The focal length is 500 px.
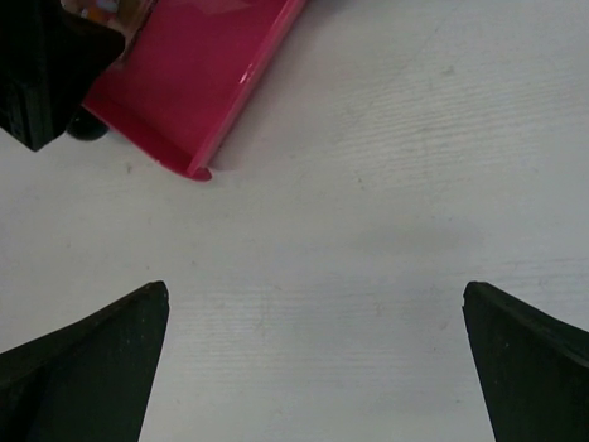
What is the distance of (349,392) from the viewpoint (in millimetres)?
308

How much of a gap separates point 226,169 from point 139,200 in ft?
0.21

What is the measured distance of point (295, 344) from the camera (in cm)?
31.5

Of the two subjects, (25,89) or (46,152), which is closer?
(25,89)

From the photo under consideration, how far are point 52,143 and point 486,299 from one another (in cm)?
31.9

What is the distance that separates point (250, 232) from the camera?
31.7 cm

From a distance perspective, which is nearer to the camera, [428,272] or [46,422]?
[46,422]

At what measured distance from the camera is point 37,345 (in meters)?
0.10

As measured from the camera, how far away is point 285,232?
1.022 feet

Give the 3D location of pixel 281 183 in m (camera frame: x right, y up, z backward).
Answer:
(-0.008, 0.023, -0.310)

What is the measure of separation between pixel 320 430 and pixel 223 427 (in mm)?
66

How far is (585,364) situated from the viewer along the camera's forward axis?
0.266 feet

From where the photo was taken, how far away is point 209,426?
334 mm

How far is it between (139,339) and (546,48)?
0.848ft

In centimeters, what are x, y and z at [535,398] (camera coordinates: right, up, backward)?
(4.9, -3.6, -9.8)

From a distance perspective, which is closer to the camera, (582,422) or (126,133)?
(582,422)

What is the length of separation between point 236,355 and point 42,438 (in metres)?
0.25

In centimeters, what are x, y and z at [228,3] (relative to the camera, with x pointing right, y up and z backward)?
(-3.9, 13.1, -29.9)

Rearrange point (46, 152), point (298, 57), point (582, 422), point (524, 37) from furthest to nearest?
1. point (46, 152)
2. point (298, 57)
3. point (524, 37)
4. point (582, 422)

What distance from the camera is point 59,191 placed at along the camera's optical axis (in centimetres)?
35.0

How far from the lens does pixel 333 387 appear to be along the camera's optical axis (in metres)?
0.31

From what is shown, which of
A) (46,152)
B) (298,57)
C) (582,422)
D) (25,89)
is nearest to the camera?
(582,422)

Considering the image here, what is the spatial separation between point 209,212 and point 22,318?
167mm
